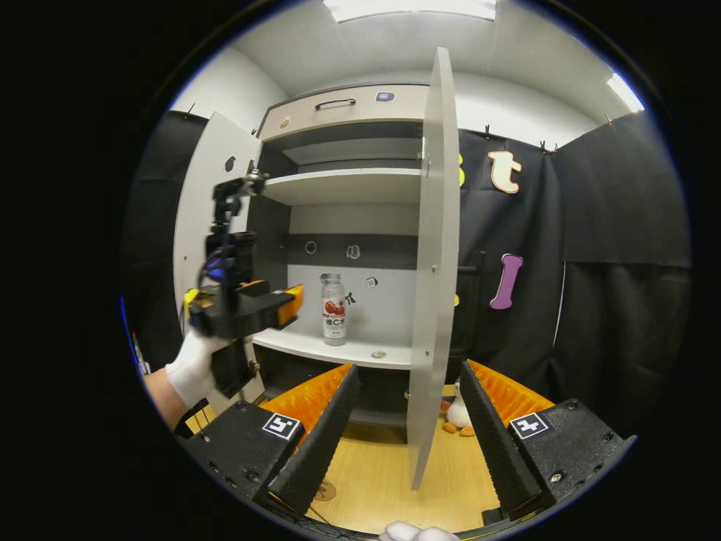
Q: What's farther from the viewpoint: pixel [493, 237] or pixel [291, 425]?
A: pixel [493, 237]
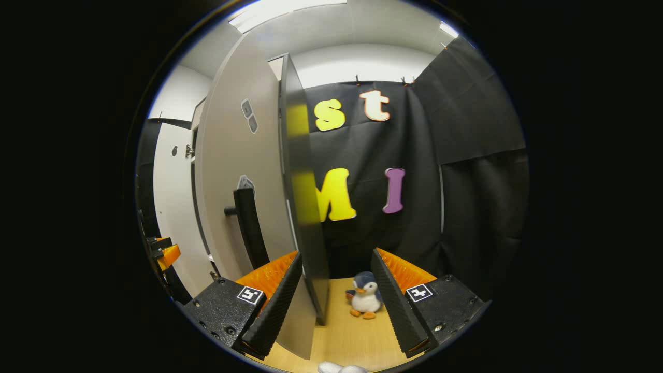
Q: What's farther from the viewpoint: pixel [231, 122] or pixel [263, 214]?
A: pixel [263, 214]
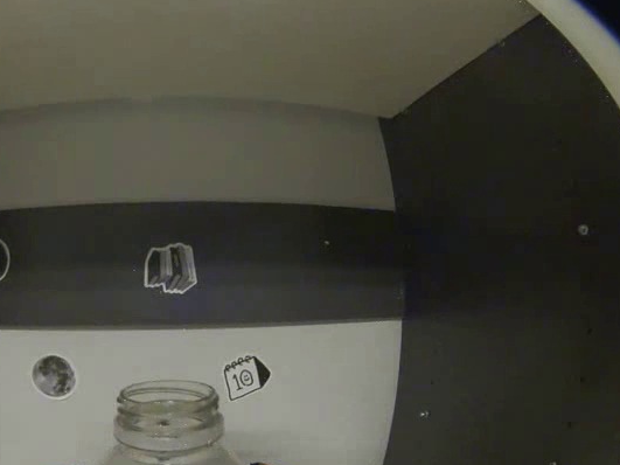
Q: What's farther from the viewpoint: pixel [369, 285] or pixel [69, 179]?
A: pixel [369, 285]
